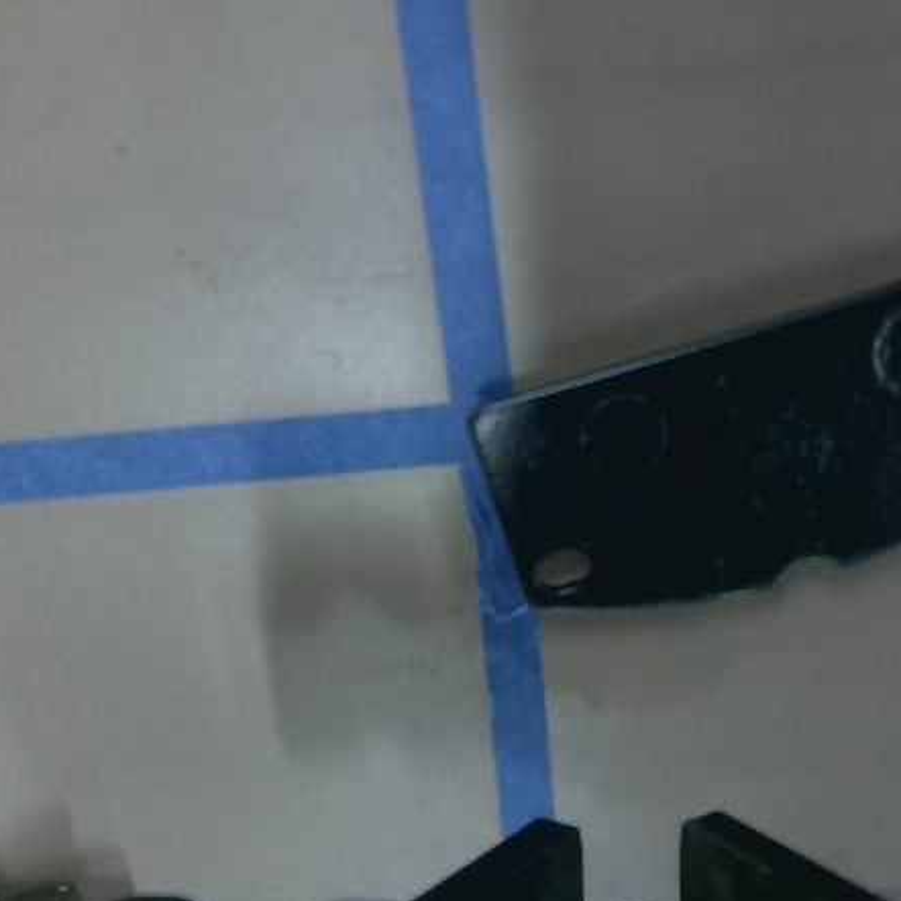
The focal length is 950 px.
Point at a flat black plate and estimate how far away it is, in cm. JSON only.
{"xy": [789, 441], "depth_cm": 14.3}
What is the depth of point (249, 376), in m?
0.147
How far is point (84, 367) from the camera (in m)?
0.146
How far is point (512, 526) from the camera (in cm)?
14.6
